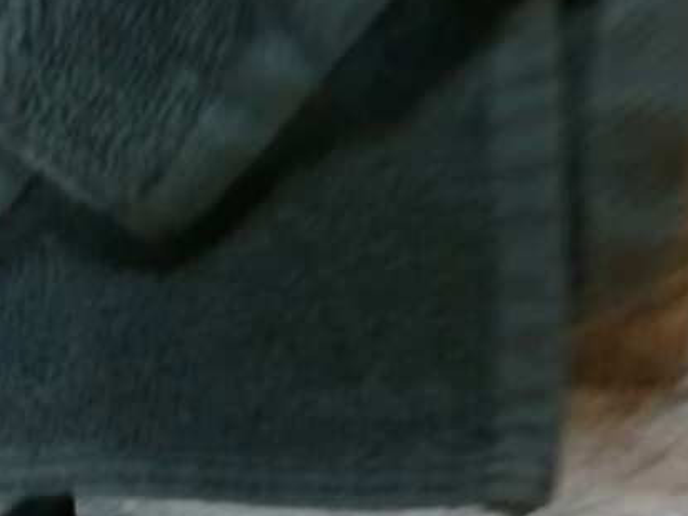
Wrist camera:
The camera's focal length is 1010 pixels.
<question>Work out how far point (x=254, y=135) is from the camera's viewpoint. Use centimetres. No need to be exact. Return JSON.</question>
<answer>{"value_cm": 19}</answer>
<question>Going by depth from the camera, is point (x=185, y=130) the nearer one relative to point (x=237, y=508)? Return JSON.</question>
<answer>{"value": true}</answer>
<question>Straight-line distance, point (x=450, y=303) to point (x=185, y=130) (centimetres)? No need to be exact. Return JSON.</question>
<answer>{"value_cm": 6}</answer>
